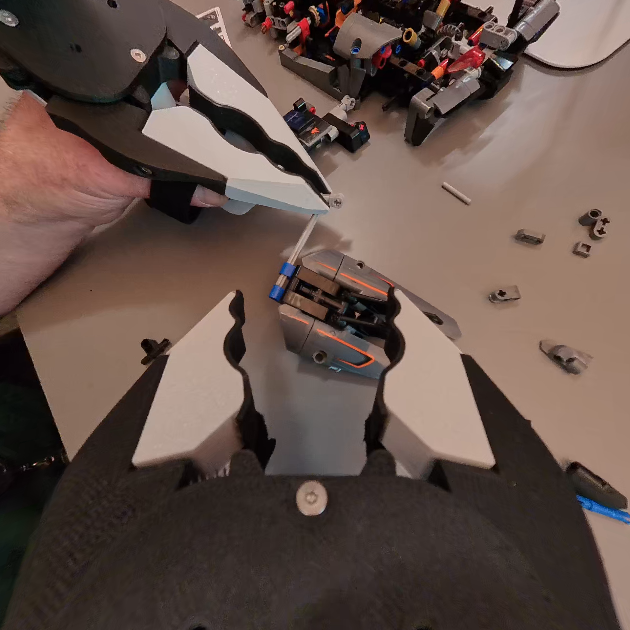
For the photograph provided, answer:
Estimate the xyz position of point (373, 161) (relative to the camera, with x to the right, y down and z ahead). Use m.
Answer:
(0.046, -0.122, 0.209)

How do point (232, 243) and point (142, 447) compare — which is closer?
point (142, 447)

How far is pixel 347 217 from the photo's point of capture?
0.658ft

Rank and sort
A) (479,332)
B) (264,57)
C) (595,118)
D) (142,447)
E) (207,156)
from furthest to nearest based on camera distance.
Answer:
(264,57) → (595,118) → (479,332) → (207,156) → (142,447)

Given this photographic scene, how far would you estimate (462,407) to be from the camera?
2.82 inches

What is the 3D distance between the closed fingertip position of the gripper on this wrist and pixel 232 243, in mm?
99

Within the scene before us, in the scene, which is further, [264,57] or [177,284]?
[264,57]

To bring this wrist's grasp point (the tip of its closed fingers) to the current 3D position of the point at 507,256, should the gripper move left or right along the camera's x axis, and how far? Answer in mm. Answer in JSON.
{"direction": "right", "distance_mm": 126}

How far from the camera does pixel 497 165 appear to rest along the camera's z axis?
19.1 centimetres

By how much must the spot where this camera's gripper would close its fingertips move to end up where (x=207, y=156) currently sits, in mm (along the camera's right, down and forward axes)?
(-55, -65, -19)

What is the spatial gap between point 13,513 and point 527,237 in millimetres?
367

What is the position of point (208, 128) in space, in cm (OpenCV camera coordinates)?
(-5.4, -9.5, 13.5)

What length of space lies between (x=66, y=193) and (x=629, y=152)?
0.355 m

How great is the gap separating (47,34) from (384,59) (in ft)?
0.652

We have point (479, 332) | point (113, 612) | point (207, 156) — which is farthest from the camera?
point (479, 332)

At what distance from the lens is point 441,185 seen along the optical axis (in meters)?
0.195

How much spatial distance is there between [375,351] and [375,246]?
0.261ft

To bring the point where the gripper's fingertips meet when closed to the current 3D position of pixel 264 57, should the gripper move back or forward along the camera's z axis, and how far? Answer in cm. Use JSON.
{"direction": "forward", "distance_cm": 10.9}

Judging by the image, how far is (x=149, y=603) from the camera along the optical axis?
38mm

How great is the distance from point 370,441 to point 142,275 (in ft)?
0.704

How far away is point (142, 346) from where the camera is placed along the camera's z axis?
0.627ft

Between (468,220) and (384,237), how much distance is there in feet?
0.188

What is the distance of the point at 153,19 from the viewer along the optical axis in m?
0.126

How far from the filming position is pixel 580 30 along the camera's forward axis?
20.4 cm

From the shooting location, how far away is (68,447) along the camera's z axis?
188 mm

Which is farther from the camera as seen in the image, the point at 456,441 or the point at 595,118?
the point at 595,118

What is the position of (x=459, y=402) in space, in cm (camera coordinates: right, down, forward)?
(4.0, 2.4, 7.2)
